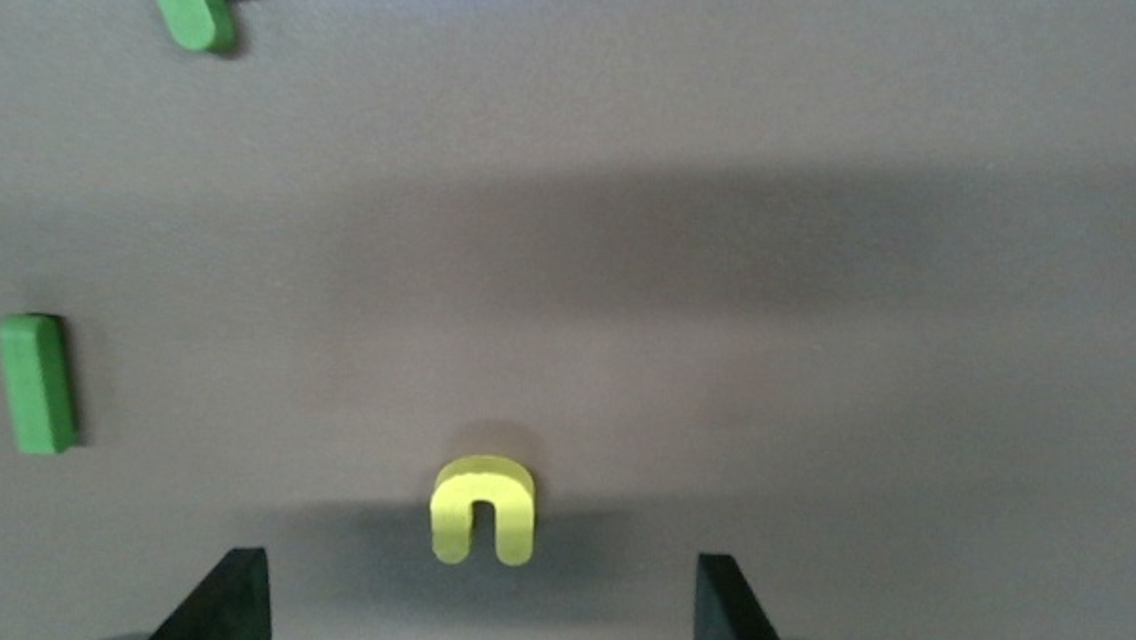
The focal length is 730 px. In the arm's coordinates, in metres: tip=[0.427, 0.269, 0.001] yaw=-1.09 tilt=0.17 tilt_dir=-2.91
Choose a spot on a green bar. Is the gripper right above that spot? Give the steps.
Green bar: at (31, 338)
Spot straight below the gripper: (492, 545)
Error right in the picture ≈ -0.096 m
Error up in the picture ≈ 0.054 m
Picture right, in the arm's axes = (cos(yaw), sin(yaw)) = (cos(-1.09), sin(-1.09)) = (0.462, -0.887)
Picture up, in the arm's axes = (-sin(yaw), cos(yaw)) = (0.887, 0.462)
Move = error right × picture right + error up × picture up = -0.096 × (0.462, -0.887) + 0.054 × (0.887, 0.462) = (0.004, 0.110) m
New position = tip + move = (0.427, 0.269) + (0.004, 0.110) = (0.431, 0.379) m
Distance to move = √(0.004² + 0.110²) = 0.110 m
Lined up (within 0.02 m)? 0.110 ≥ 0.02, so no
